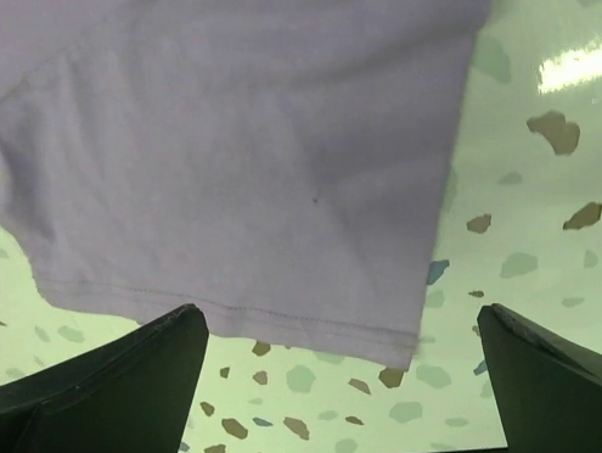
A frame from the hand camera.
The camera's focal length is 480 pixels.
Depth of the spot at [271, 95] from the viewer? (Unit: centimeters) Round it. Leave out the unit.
18
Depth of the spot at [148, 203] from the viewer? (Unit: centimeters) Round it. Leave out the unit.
22
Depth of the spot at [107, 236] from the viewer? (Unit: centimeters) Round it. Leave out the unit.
23
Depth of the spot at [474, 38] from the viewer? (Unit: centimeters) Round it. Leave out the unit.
15
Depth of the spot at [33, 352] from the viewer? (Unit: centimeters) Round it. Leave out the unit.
29
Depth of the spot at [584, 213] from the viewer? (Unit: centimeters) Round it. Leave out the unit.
17
